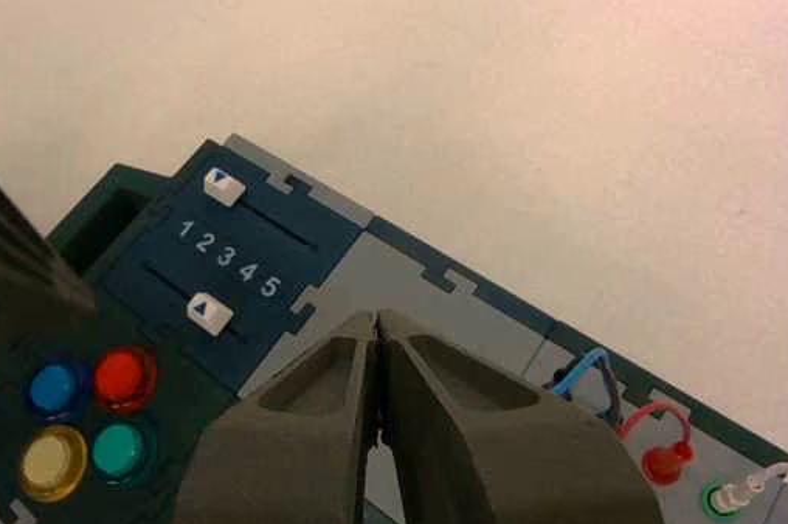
width of the red button @ (126, 368) in scene (centimetres)	3
